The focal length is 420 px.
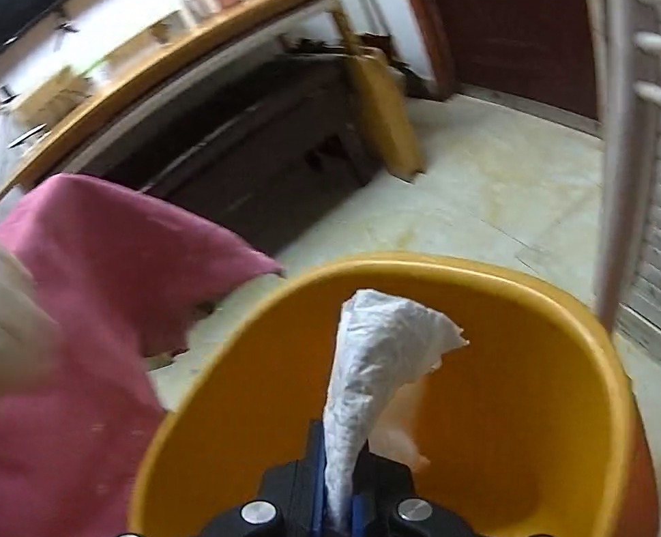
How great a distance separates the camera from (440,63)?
65.08 inches

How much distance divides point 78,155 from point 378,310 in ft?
3.38

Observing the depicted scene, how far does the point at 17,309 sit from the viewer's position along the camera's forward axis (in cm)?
18.7

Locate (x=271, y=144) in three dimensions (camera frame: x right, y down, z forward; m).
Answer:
(-0.167, -0.361, 1.164)

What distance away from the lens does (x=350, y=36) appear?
44.14 inches

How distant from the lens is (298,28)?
1.43m

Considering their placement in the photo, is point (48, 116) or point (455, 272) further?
point (48, 116)

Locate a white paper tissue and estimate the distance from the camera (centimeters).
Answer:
[374,360], 8.5 centimeters

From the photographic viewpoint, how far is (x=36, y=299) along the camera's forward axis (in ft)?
0.68

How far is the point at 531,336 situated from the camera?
0.19 meters

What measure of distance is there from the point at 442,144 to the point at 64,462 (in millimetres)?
1556

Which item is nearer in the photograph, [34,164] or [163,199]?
[34,164]

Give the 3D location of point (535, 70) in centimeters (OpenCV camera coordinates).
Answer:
(74.6, -76.0, 129.6)

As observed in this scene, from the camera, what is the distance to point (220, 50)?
932 millimetres

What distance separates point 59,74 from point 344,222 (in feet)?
3.91

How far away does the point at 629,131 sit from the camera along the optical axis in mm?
242

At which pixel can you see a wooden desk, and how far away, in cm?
[172, 51], 86.2 cm

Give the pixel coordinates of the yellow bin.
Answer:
[537,408]

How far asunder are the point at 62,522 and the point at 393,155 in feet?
4.48

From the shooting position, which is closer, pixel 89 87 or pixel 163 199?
pixel 163 199
